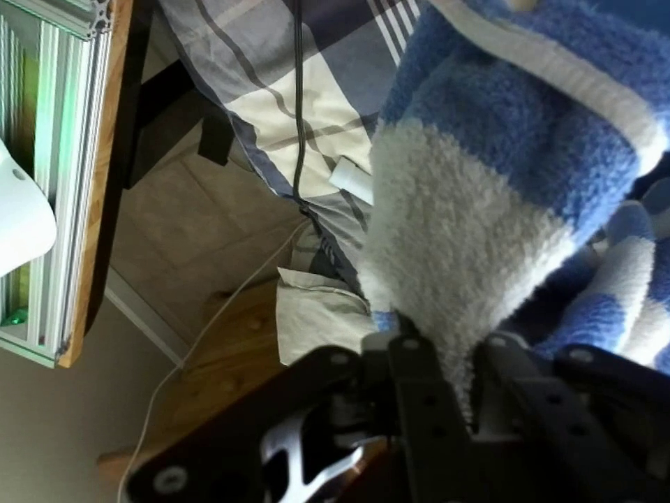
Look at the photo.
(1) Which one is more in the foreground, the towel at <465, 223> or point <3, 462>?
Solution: Pretty sure it's the towel at <465, 223>.
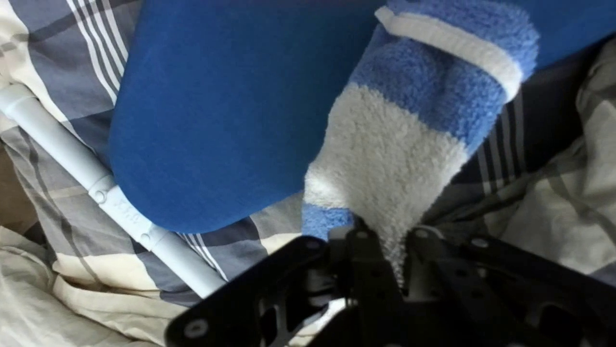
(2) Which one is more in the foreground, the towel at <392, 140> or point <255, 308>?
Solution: Pretty sure it's point <255, 308>.
